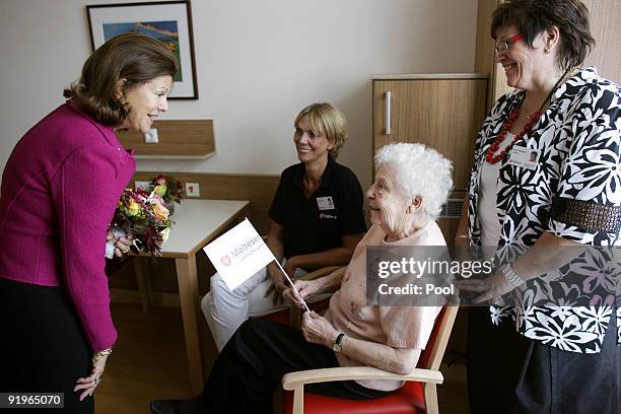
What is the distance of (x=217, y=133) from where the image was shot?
289 centimetres

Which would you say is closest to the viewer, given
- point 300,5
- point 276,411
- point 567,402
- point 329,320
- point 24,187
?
point 24,187

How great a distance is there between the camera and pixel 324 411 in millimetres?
1480

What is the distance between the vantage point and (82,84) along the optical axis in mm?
1213

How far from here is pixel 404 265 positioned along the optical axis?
1487 mm

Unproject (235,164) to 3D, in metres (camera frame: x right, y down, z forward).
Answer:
(-0.47, -0.27, 2.91)

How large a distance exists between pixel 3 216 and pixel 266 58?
183cm

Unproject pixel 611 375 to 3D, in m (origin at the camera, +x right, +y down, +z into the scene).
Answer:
(0.92, 0.52, 1.41)

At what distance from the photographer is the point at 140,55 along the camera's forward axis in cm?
121

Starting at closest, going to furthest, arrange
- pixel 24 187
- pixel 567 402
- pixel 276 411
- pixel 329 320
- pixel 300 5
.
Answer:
pixel 24 187
pixel 567 402
pixel 329 320
pixel 276 411
pixel 300 5

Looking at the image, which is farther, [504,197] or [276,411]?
[276,411]

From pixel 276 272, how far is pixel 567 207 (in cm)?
132

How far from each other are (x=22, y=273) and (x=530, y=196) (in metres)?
1.42

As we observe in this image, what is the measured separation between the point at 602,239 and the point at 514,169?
0.31m

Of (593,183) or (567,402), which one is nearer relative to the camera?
(593,183)

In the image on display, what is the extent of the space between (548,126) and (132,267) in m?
2.81

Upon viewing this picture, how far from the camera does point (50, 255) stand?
47.6 inches

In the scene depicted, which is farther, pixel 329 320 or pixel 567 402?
pixel 329 320

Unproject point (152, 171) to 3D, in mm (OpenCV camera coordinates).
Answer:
(-1046, -232, 3045)

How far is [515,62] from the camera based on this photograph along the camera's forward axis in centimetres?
139

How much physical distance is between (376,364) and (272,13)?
2.04 m

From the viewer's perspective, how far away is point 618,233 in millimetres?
1252

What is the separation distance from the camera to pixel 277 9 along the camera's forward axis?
2.61 metres
